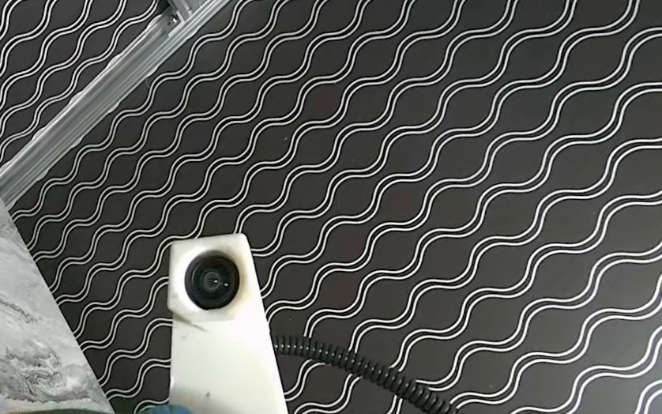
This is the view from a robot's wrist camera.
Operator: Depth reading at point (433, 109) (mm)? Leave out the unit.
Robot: 729
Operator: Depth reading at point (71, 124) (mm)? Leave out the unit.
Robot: 752
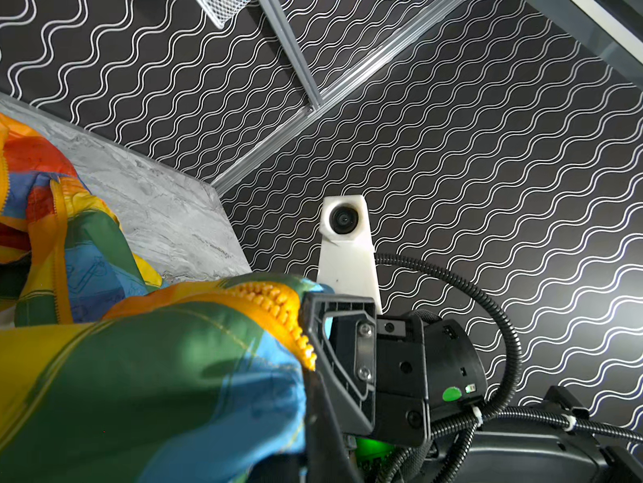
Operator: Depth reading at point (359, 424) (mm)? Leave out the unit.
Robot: 132
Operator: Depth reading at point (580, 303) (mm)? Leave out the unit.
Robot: 557
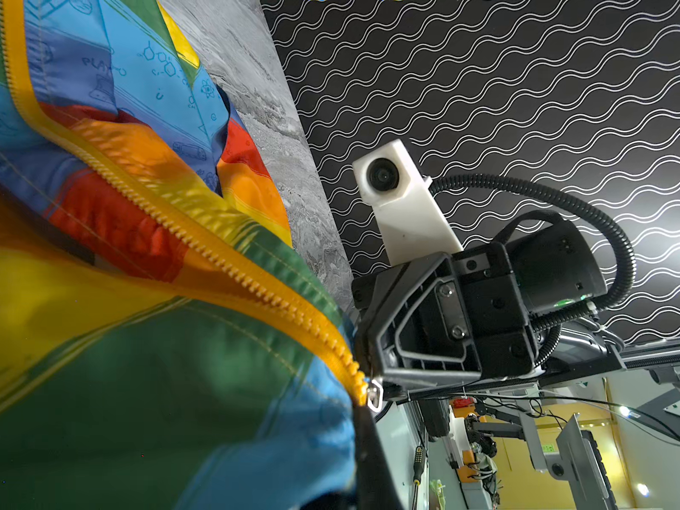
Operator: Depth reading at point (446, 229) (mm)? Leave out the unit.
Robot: 178
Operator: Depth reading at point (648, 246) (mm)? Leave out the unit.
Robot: 489
